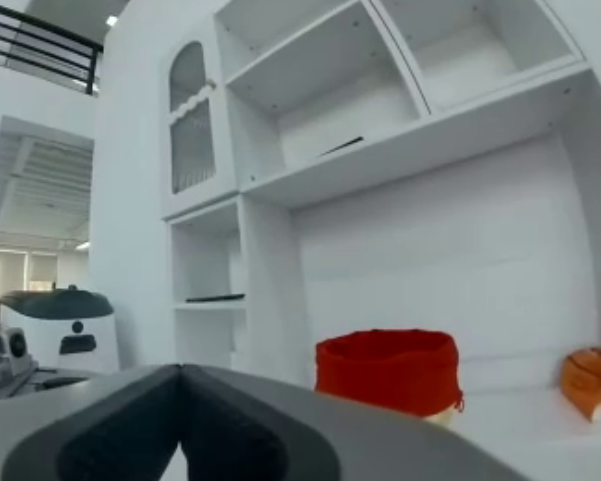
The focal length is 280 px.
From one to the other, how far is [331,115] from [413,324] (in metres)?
0.54

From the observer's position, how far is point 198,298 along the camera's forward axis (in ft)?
2.30

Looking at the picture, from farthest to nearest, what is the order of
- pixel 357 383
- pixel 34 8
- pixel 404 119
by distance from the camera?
pixel 34 8 > pixel 404 119 > pixel 357 383

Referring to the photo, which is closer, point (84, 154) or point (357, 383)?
point (357, 383)

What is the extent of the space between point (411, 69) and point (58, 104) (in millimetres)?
2266

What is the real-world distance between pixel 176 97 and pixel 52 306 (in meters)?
0.90

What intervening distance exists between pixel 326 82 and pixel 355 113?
0.12 m

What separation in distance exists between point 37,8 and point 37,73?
112.9 centimetres

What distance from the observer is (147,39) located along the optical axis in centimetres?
132.3

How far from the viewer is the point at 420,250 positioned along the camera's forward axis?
63.5 centimetres

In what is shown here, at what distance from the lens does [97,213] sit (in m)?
1.46

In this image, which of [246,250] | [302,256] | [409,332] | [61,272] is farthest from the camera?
[61,272]

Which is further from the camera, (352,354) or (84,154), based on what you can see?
(84,154)

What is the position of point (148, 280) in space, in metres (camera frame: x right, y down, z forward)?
(-0.643, 0.186, 1.086)

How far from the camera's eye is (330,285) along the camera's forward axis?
724 mm

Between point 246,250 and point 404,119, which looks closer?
point 246,250

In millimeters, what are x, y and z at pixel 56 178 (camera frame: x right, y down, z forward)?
(-2473, -649, 2097)

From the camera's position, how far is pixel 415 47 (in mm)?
624

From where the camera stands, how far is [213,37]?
2.112 feet

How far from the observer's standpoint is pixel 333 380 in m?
0.32

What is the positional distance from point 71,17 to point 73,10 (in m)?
0.10

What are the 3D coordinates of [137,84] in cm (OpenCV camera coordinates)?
(-90.4, -95.5, 131.8)

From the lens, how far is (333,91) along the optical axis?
0.73 m
